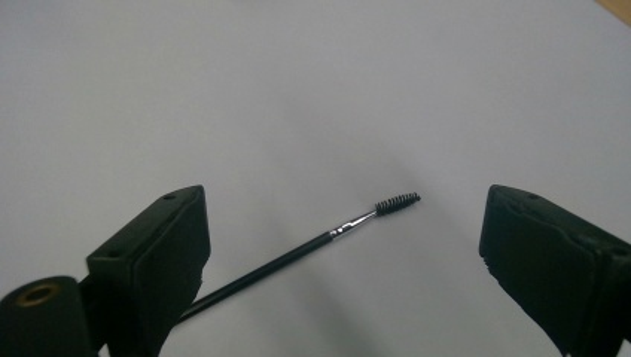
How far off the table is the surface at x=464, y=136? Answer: 0.0 inches.
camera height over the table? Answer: 6.9 inches.
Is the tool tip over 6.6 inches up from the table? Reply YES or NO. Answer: NO.
